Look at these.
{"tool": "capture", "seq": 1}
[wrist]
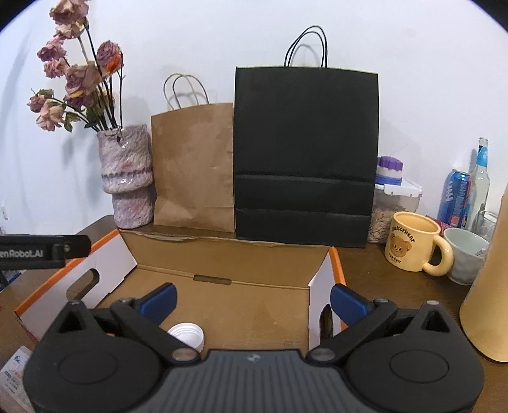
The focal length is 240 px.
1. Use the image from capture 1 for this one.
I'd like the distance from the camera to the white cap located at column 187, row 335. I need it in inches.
8.8
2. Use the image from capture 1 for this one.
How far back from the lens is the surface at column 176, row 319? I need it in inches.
10.5
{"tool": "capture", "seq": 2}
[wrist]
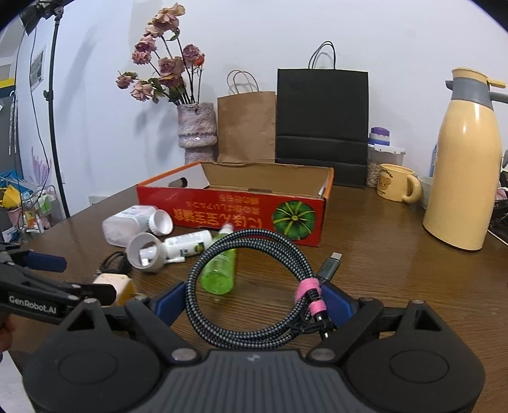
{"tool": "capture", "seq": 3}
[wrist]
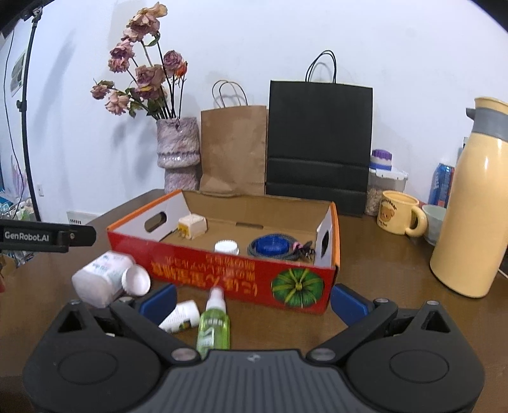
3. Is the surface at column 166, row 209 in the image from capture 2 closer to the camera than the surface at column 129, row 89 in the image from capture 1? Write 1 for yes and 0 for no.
1
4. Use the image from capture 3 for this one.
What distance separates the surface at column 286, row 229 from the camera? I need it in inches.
18.8
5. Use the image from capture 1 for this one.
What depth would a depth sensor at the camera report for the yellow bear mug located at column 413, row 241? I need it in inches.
12.7
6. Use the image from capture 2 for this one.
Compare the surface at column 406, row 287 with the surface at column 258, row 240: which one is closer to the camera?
surface at column 258, row 240
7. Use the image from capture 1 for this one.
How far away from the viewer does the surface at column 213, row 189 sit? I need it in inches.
18.7
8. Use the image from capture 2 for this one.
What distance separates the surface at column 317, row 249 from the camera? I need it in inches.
12.5
